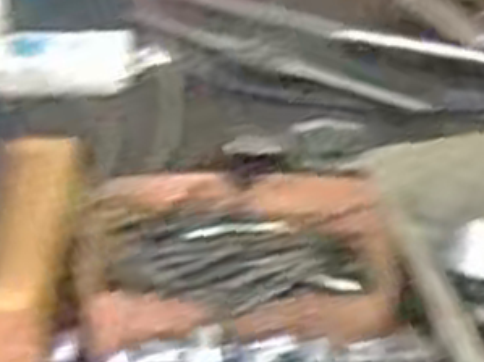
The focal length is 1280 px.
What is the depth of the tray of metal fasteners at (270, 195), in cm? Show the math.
Edge pixels: (77, 274), (395, 253)
Physical size ≈ 18.1 cm
Apparent size = √((395 - 77)² + (274 - 253)²) = 319 px
Distance from the camera = focal length × physical size / apparent size = 1280 × 18.1 / 319 = 72.6 cm
